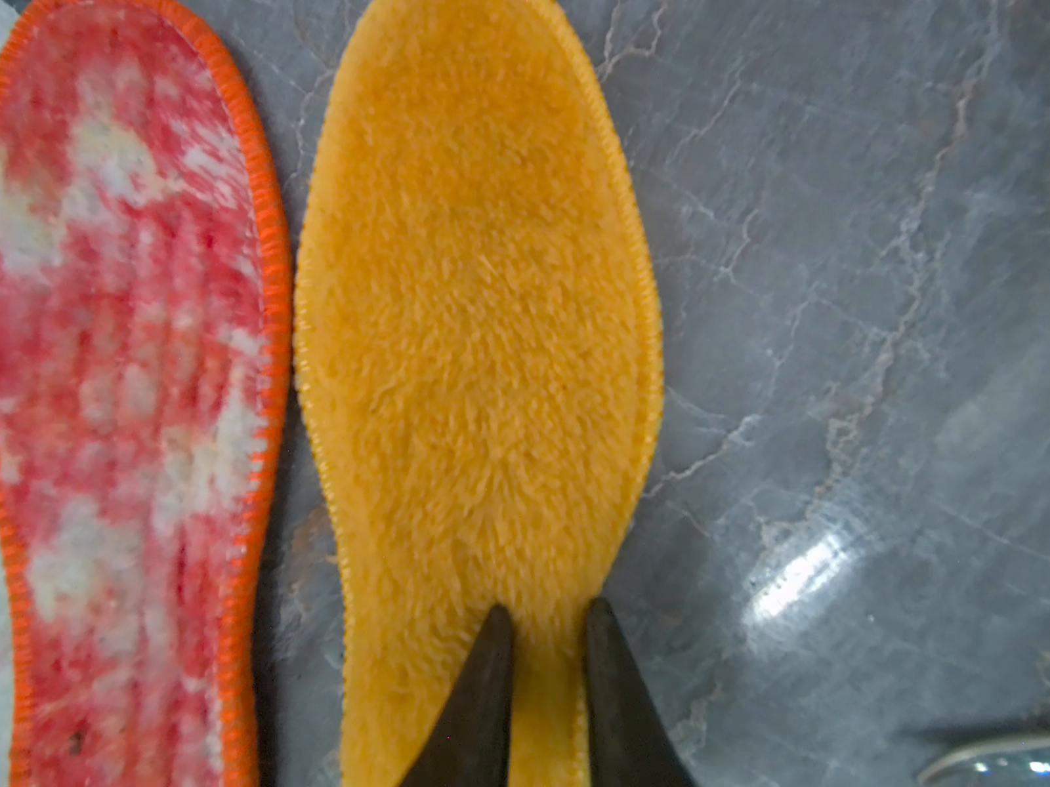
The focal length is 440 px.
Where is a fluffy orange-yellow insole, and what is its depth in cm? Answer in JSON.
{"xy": [480, 323], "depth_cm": 9.3}
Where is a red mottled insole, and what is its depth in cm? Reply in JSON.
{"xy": [121, 342], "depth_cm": 11.0}
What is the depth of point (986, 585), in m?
0.08
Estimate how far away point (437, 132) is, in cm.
9.6
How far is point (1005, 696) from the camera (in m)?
0.08
